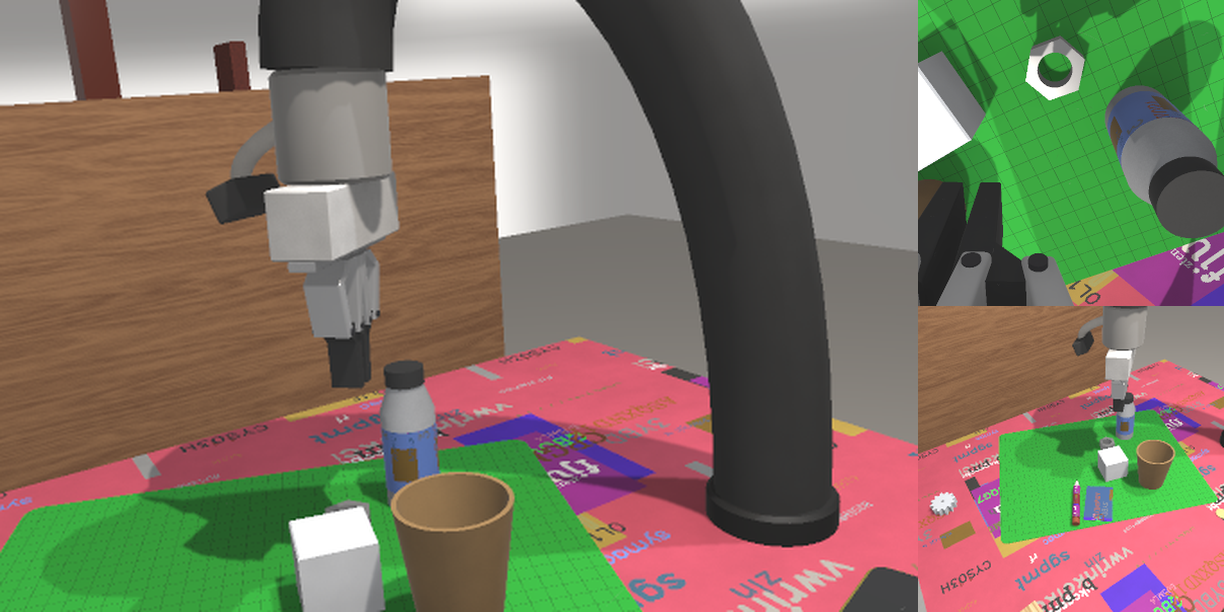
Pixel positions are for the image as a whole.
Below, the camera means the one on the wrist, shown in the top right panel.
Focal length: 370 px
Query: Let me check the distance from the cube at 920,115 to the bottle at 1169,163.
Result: approximately 0.129 m
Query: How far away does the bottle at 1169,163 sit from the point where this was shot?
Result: approximately 0.152 m
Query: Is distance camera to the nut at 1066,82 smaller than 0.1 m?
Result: no
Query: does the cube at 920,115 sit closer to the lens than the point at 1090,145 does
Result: yes
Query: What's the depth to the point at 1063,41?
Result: approximately 0.210 m
